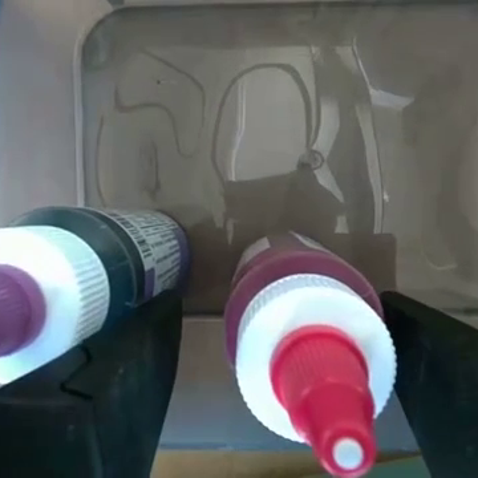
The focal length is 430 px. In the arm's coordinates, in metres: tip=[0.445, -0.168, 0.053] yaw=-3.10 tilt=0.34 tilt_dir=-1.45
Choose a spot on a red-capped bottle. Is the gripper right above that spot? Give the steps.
Red-capped bottle: at (311, 348)
Going straight down, the gripper lands at: (286, 310)
Gap right in the picture ≈ 0.001 m
Gap up in the picture ≈ 0.002 m
Picture right, in the arm's axes = (cos(yaw), sin(yaw)) = (cos(-3.10), sin(-3.10)) = (-0.999, -0.042)
Picture up, in the arm's axes = (-sin(yaw), cos(yaw)) = (0.042, -0.999)
Move = gap right × picture right + gap up × picture up = 0.001 × (-0.999, -0.042) + 0.002 × (0.042, -0.999) = (-0.001, -0.002) m
Target = tip + move = (0.445, -0.168) + (-0.001, -0.002) = (0.444, -0.170) m
Length of the move = √((-0.001)² + (-0.002)²) = 0.002 m
Lined up (within 0.02 m)? 0.002 < 0.02, so yes
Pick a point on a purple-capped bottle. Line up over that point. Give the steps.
Purple-capped bottle: at (20, 308)
Going straight down, the gripper lands at: (286, 310)
Gap right in the picture ≈ -0.044 m
Gap up in the picture ≈ 0.008 m
Picture right, in the arm's axes = (cos(yaw), sin(yaw)) = (cos(-3.10), sin(-3.10)) = (-0.999, -0.042)
Picture up, in the arm's axes = (-sin(yaw), cos(yaw)) = (0.042, -0.999)
Move = gap right × picture right + gap up × picture up = -0.044 × (-0.999, -0.042) + 0.008 × (0.042, -0.999) = (0.044, -0.006) m
Target = tip + move = (0.445, -0.168) + (0.044, -0.006) = (0.489, -0.174) m
Length of the move = √(0.044² + (-0.006)²) = 0.044 m
Lined up before moving (within 0.02 m)? 0.044 ≥ 0.02, so no
